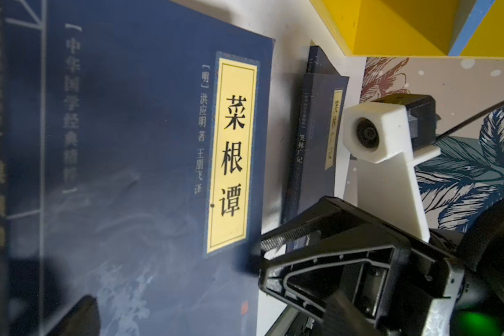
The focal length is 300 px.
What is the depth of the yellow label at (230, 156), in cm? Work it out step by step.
Physical span ≈ 9.4 cm
Opposite edges: (224, 246), (237, 61)
Span in pixels = √((237 − 224)² + (246 − 61)²) = 185 px
Distance = focal length × physical span / span in pixels = 300 × 9.4 / 185 = 15.2 cm
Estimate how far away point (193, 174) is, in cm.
13.9
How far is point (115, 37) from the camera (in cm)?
10.0
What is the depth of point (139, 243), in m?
0.121
